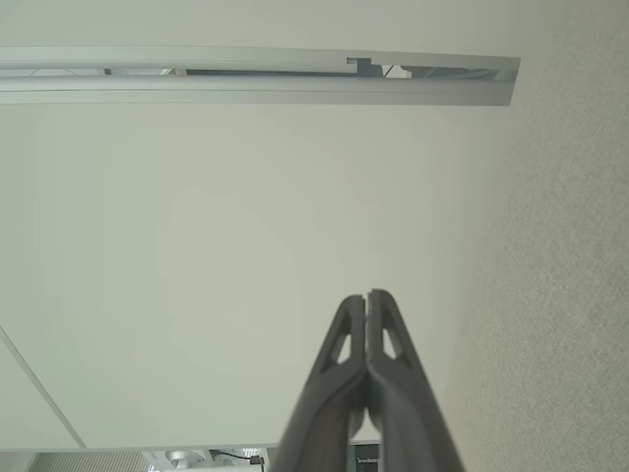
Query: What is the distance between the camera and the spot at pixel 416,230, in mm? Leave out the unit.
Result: 758
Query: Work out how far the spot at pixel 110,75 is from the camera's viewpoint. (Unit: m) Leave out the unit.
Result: 0.694
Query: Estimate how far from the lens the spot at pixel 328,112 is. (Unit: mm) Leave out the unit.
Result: 685
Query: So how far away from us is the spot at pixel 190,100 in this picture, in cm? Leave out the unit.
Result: 70.5
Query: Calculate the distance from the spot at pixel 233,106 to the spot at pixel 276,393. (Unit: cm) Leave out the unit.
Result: 63.4
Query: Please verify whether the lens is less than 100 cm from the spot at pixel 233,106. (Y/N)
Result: Y
